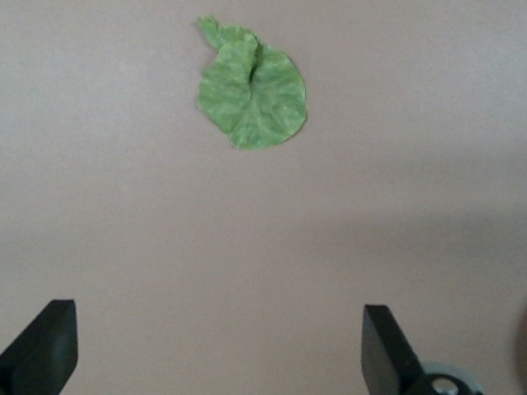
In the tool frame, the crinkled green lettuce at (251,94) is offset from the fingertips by 0.010 meters to the right, 0.084 meters up and 0.347 meters forward.
